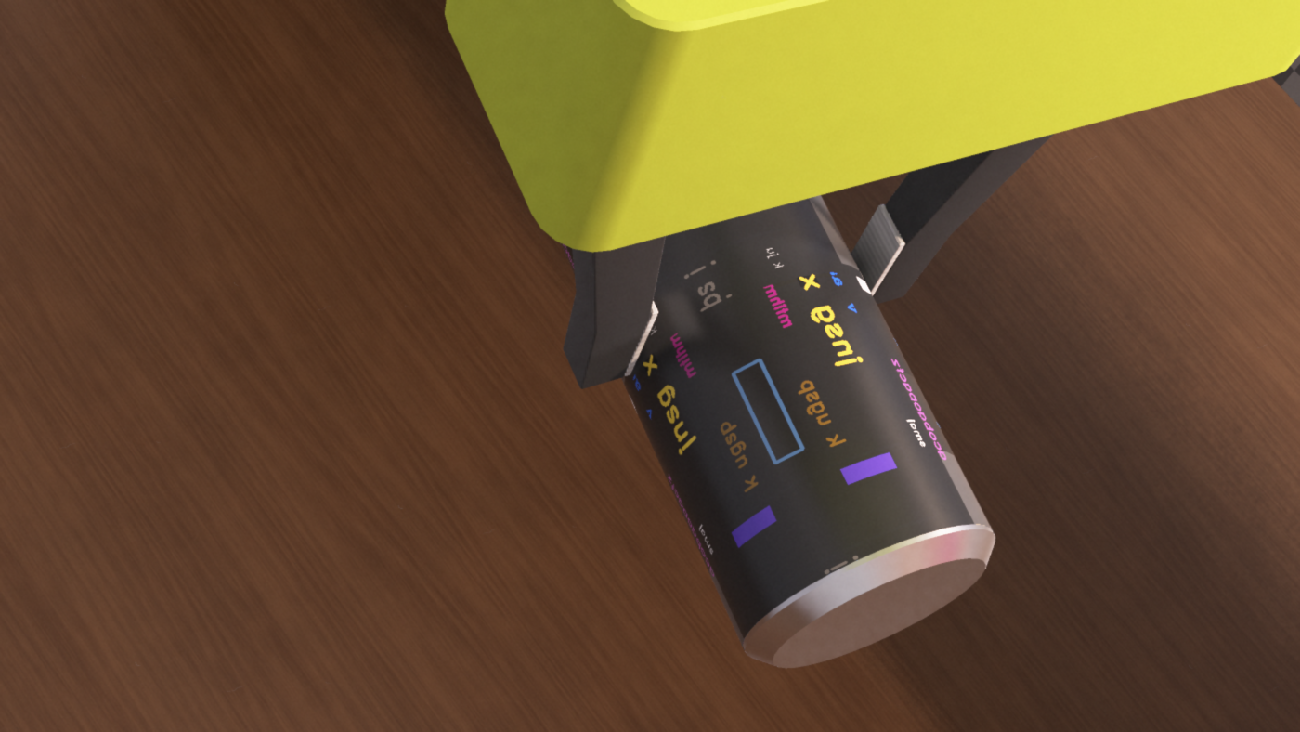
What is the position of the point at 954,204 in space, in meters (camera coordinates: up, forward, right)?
(0.031, 0.397, 0.059)

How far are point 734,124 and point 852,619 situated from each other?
0.137 metres

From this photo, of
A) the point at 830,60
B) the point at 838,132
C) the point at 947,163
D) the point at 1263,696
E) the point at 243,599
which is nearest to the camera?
the point at 830,60

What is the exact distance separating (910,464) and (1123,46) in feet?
0.328

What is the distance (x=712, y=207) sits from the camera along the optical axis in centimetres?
30.4

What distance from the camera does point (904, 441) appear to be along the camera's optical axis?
38.5 centimetres

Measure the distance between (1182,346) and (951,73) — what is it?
4.330 ft

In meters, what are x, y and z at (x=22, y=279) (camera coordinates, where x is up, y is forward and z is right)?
(0.058, 1.385, -0.422)

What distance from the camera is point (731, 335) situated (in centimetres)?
39.1

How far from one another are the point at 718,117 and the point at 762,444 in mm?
116

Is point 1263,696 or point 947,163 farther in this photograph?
point 1263,696

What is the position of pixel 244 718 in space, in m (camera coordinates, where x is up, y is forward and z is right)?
(-0.219, 1.279, -0.251)

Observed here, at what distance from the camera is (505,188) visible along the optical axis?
4.925 feet

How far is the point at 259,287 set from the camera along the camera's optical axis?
4.660 feet

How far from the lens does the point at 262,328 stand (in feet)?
4.614

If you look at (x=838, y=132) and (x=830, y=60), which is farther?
(x=838, y=132)

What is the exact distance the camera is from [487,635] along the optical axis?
1.338 meters

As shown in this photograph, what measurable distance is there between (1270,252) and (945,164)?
131.0 centimetres

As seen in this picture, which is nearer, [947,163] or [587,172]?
[587,172]

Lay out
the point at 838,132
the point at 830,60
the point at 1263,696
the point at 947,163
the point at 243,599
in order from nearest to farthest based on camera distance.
1. the point at 830,60
2. the point at 838,132
3. the point at 947,163
4. the point at 243,599
5. the point at 1263,696

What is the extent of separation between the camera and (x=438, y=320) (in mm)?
1438

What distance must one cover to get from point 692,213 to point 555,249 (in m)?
1.188

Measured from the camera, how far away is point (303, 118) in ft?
4.894
